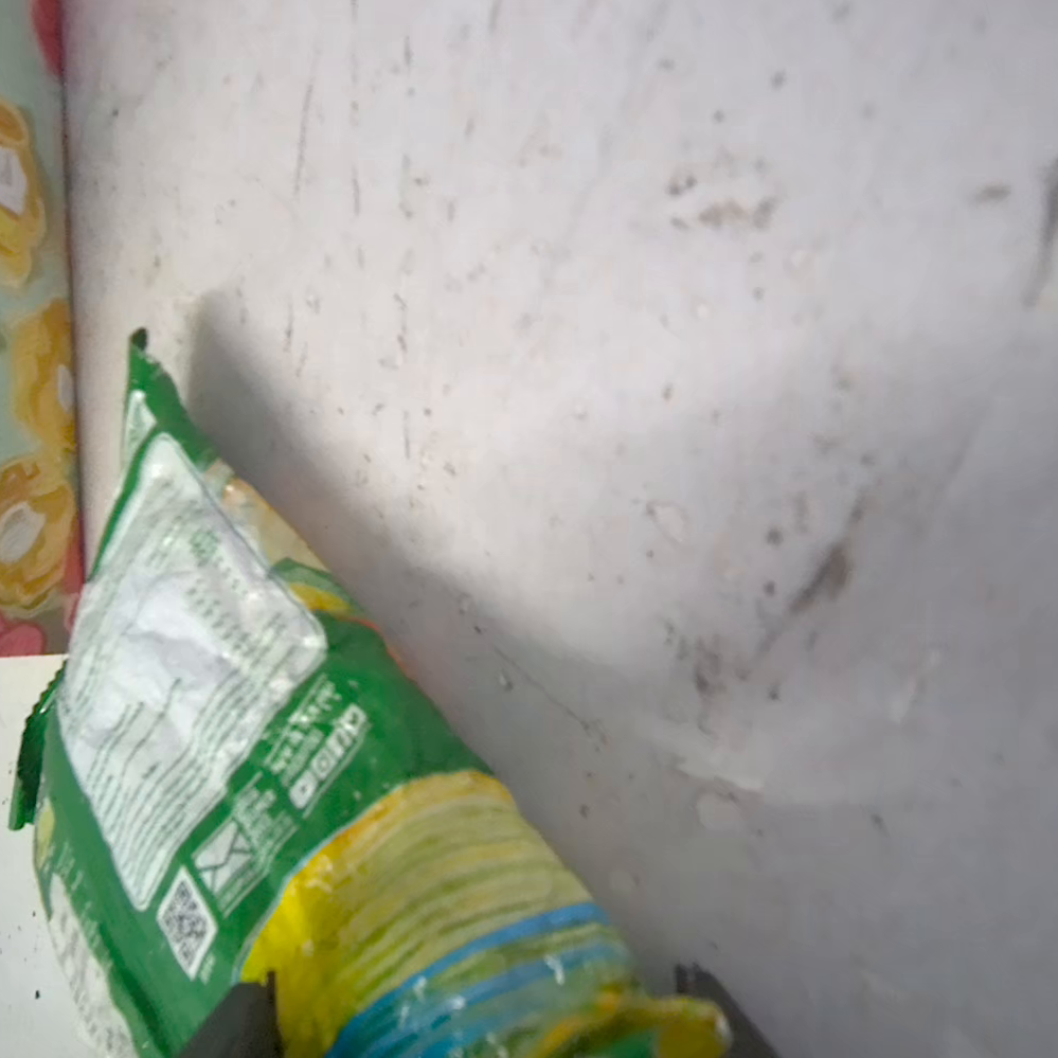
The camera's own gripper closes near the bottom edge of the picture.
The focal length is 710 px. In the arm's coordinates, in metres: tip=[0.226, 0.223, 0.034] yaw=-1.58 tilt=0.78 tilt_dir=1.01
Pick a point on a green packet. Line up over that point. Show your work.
Green packet: pixel (268, 813)
Going straight down, the gripper lands at: (467, 1016)
Offset right in the picture ≈ -0.023 m
Offset up in the picture ≈ 0.025 m
Picture right, in the arm's axes = (cos(yaw), sin(yaw)) = (cos(-1.58), sin(-1.58)) = (-0.009, -1.000)
Picture up, in the arm's axes = (-sin(yaw), cos(yaw)) = (1.000, -0.009)
Move = offset right × picture right + offset up × picture up = -0.023 × (-0.009, -1.000) + 0.025 × (1.000, -0.009) = (0.025, 0.023) m
Goal = tip + move = (0.226, 0.223) + (0.025, 0.023) = (0.251, 0.246) m
Length of the move = √(0.025² + 0.023²) = 0.034 m
Lined up to begin with (within 0.02 m)? 0.034 ≥ 0.02, so no
